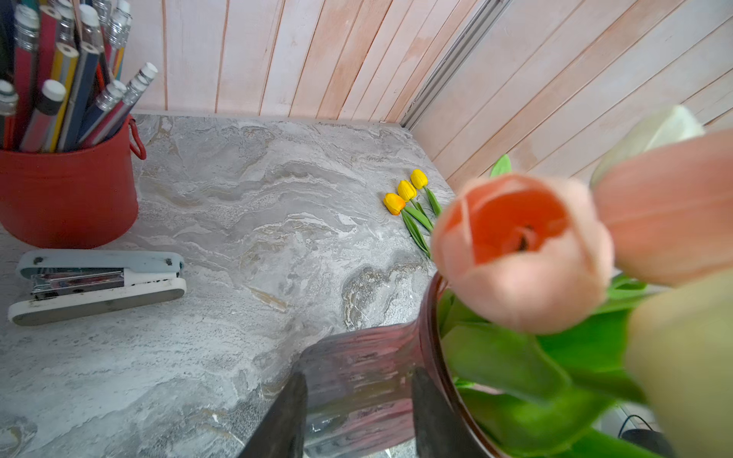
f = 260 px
Suppose a straight sweep across the picture passes the red pencil cup at pixel 67,194 and then the yellow flower at pixel 393,201. Does it end on the right or left side?
Right.

Which of the yellow flower at pixel 393,201 or the red pencil cup at pixel 67,194 would a right-to-left scan of the image pass over second?
The red pencil cup.

Would the lens need a longer focus distance for the yellow flower at pixel 393,201 than for the red pencil cup at pixel 67,194?
Yes.

If the two objects were actually the same size, which would look bigger in the image, the yellow flower at pixel 393,201 or the red pencil cup at pixel 67,194?
The red pencil cup.

